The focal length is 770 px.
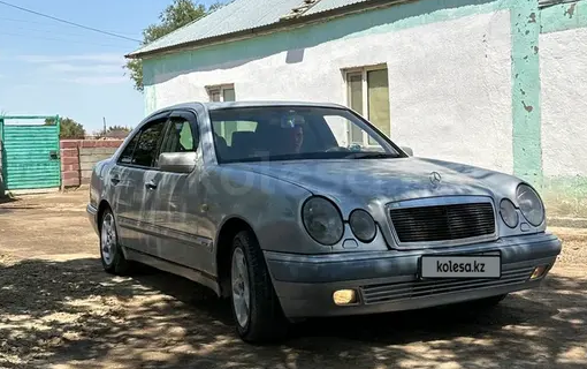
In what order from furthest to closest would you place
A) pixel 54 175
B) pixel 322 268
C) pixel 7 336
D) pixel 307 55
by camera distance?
pixel 54 175
pixel 307 55
pixel 7 336
pixel 322 268

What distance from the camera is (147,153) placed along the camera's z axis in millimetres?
6514

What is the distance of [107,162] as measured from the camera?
297 inches

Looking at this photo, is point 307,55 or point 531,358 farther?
point 307,55

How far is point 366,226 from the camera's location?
4.25m

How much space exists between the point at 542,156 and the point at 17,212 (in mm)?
9873

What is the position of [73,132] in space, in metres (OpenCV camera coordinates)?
(-16.15, -3.85, 57.49)

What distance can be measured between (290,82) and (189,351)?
10830mm

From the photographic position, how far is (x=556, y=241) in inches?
188

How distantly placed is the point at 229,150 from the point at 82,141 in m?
16.7

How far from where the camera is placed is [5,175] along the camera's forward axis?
19.2 metres

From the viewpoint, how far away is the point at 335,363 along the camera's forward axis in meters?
4.28

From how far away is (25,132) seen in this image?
1996cm

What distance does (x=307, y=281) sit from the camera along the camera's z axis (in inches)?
163

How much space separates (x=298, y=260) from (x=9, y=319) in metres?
2.60

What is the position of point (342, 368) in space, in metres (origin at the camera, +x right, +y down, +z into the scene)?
(0.27, 0.99, 4.19)

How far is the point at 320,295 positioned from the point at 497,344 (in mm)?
1161

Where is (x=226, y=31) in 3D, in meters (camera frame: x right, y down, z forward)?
(-1.45, -3.29, 16.70)

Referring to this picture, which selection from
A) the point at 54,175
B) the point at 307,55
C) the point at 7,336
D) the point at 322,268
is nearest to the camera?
the point at 322,268

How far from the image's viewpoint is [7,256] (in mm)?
8793

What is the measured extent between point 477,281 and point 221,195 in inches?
65.1
